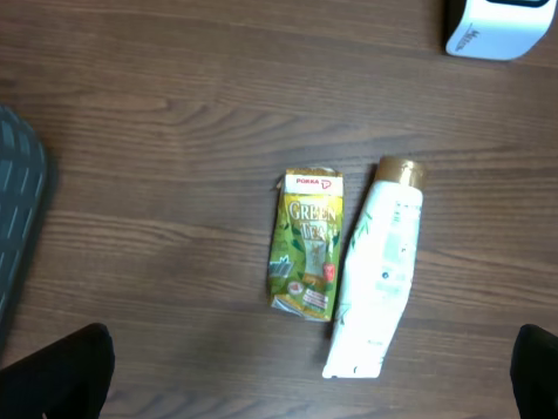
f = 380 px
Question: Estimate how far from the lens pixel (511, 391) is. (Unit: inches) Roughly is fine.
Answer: 3 inches.

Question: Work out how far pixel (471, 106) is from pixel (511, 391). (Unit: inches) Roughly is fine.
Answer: 15 inches.

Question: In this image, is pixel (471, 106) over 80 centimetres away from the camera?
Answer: No.

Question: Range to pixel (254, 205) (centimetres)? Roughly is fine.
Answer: 38 centimetres.

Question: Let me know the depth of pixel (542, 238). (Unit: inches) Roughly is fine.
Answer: 15 inches.

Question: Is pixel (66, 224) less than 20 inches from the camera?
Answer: Yes.

